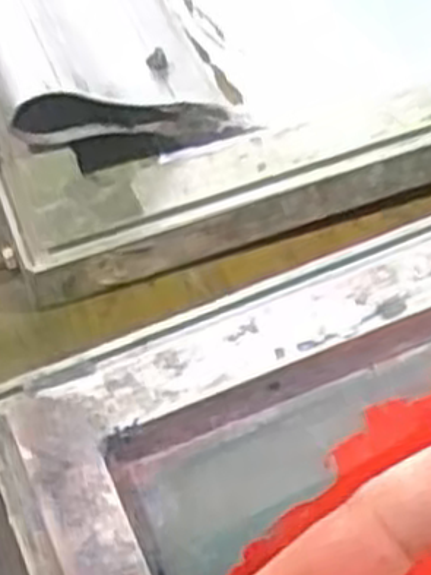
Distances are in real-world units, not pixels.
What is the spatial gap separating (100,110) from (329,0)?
0.18 meters

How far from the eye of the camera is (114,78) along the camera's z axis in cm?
43.5

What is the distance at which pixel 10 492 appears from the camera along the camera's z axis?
350mm

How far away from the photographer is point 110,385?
36.9 centimetres

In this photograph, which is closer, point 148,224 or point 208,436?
point 208,436

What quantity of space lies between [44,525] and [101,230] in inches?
4.95

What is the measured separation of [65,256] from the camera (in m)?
0.42

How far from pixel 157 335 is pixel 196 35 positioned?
178 millimetres

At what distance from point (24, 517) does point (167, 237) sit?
128 mm

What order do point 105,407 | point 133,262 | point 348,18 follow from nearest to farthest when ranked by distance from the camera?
point 105,407 → point 133,262 → point 348,18

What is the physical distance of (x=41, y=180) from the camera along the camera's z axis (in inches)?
17.10

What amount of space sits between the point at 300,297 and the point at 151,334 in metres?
0.06

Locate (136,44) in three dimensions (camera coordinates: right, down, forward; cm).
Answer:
(-3.4, -10.5, 46.0)

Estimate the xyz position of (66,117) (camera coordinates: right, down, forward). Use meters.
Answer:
(-0.060, -0.069, 0.430)

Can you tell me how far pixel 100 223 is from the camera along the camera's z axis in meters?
0.42

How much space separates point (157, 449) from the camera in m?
0.38

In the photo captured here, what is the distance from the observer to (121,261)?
419 millimetres

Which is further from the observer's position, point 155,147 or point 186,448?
point 155,147

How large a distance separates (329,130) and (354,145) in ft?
0.04

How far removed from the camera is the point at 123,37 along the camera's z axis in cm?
46.6

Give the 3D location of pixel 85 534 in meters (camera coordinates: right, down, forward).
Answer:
(-0.041, 0.079, 0.340)

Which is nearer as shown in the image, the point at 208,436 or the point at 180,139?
the point at 208,436

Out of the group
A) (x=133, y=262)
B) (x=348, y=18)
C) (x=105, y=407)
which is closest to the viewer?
(x=105, y=407)
